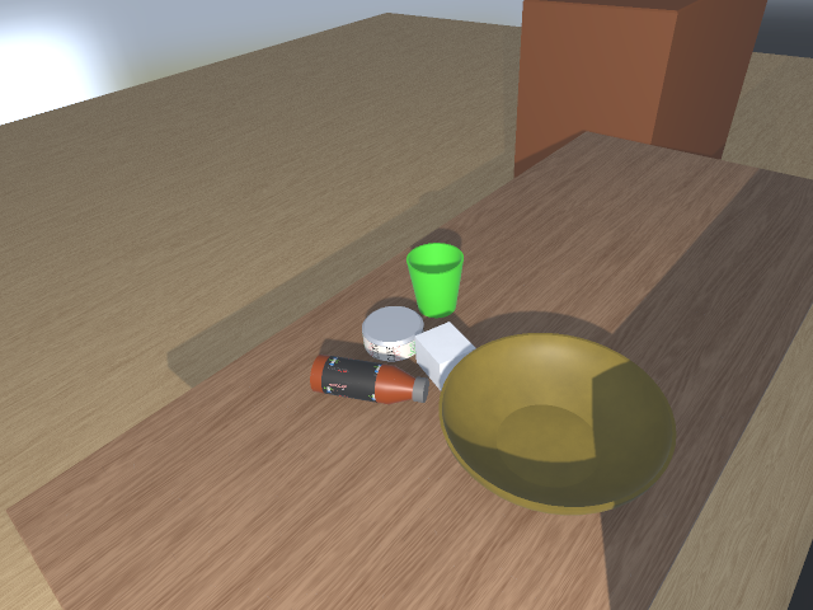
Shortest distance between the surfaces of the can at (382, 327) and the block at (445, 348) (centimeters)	0.9
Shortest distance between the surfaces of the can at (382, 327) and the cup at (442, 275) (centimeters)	2.5
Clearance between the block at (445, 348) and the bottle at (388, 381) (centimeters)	1.5
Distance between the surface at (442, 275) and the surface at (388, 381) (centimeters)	17.8
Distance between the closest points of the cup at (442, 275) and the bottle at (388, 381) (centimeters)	13.6
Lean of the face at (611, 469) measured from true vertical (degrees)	59
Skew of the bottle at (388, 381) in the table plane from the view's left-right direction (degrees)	16
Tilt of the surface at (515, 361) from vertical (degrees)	43
